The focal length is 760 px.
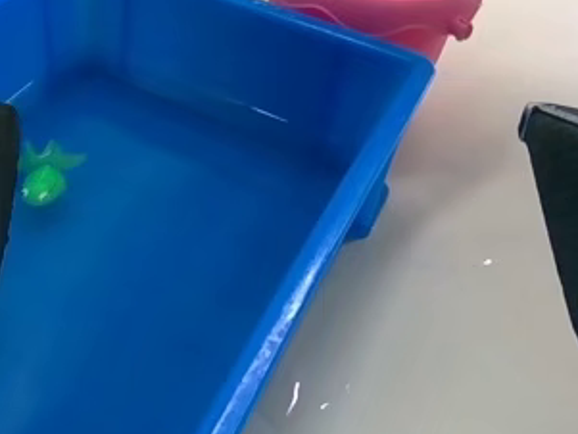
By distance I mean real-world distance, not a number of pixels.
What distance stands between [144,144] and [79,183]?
1.64 inches

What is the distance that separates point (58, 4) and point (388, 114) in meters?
0.18

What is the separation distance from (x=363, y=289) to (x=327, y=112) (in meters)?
0.09

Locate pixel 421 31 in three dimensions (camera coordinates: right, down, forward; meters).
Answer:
(0.064, -0.089, 0.362)

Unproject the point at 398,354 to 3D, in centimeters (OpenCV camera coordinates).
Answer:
(4.2, 5.3, 30.1)

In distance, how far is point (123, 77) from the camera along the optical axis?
15.18 inches

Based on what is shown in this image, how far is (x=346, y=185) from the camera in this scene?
0.882 feet

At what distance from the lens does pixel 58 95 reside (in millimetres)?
371

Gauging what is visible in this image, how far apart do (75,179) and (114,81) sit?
0.254 feet

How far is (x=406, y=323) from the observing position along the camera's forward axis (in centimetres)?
31.3

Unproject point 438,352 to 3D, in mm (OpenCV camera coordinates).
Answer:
(59, 53, 305)

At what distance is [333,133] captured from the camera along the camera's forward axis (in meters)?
0.36

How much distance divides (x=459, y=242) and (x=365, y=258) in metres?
0.05

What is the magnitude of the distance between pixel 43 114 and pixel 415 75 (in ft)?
0.58

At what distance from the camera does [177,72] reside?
0.37 meters

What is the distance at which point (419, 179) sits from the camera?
0.38m

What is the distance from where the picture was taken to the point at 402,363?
0.979 feet

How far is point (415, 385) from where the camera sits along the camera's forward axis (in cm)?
29.2
